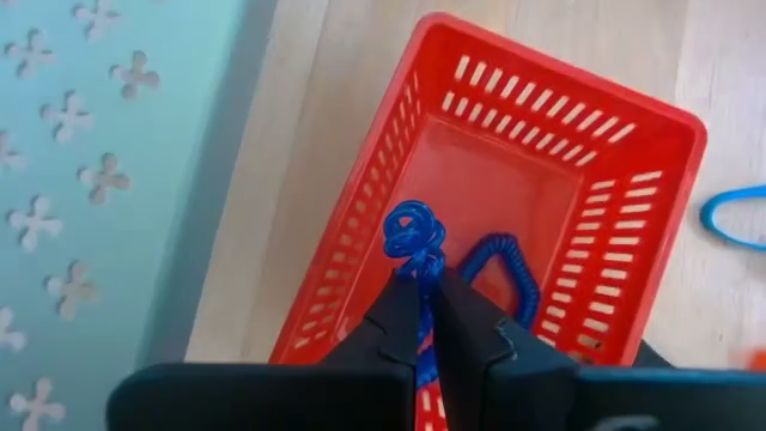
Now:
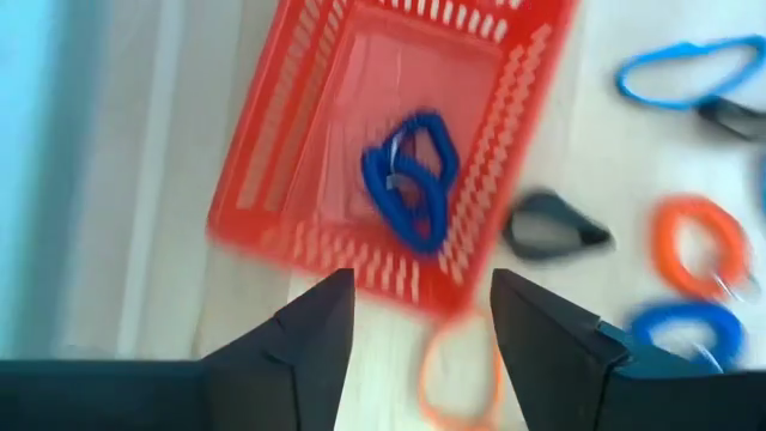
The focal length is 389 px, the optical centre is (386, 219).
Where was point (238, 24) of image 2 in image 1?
[296, 123]
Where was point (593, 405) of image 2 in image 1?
on the gripper
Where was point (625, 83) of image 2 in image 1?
[712, 218]
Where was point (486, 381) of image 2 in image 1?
out of view
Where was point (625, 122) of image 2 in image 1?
[709, 260]
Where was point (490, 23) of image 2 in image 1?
[575, 150]
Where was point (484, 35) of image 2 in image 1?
[563, 159]
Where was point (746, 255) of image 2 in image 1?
out of view
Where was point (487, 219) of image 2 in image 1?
hidden
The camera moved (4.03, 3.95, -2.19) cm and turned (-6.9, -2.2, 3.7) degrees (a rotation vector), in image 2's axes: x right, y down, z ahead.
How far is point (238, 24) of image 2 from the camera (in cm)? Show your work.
Same point in image 1: (296, 123)
Lens distortion: small
Corrected for the turn = (296, 123) rotated by (6.9, 2.2, -3.7) degrees = (301, 78)
Parallax in x = 301 - 238 = 63 px
Pixels from centre = 301 - 386 = -85 px
Depth = (focal length * move right - pixels from centre * move ahead) / parallax = (389 * 4.03 - (-85) * (-2.19)) / 63 = (1567.67 - 186.15) / 63 = 1381.52 / 63 = 21.9 cm
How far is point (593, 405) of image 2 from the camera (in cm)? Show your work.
Same point in image 1: it moves with the camera, so can't triangulate
Depth by eye: about 6.2 cm
